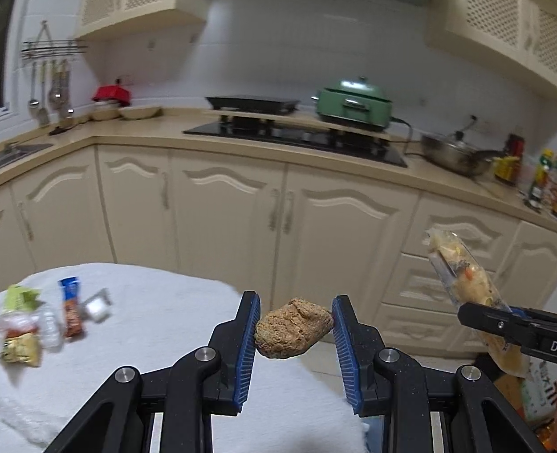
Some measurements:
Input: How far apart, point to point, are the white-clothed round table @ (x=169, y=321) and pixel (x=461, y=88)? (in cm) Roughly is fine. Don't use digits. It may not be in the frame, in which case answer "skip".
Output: One hundred thirty-seven centimetres
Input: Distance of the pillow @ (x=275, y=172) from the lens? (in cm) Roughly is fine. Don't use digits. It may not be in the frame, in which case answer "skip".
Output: skip
